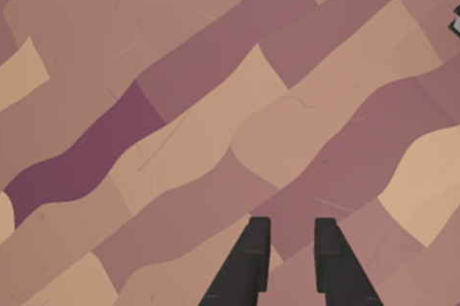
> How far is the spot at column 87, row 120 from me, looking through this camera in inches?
9.4 in
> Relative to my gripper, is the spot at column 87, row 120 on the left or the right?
left
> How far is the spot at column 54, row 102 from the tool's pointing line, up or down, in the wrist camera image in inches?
0.6 in up
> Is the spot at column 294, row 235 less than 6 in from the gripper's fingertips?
yep
